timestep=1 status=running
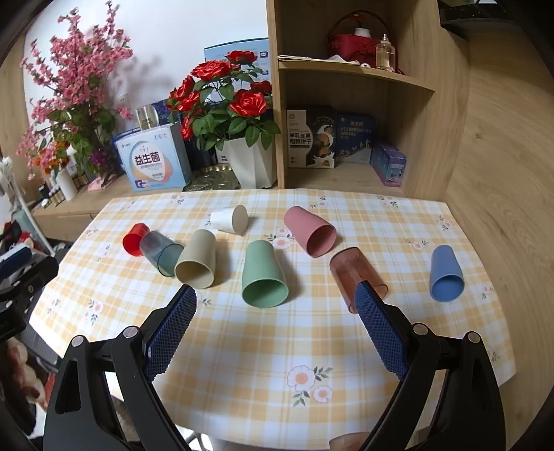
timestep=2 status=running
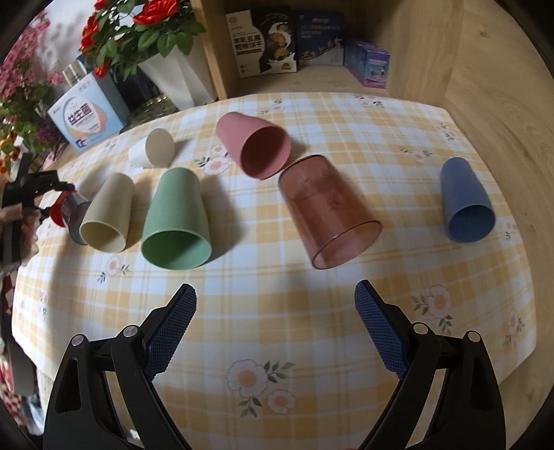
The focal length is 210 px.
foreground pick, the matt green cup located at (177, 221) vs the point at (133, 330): point at (133, 330)
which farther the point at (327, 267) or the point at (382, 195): point at (382, 195)
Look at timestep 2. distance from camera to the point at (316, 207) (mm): 170
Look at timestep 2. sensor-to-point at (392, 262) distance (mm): 198
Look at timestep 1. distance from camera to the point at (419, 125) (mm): 460
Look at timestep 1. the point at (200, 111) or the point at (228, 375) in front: point at (228, 375)
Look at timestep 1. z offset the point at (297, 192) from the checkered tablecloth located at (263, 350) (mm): 307
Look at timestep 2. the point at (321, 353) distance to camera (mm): 167
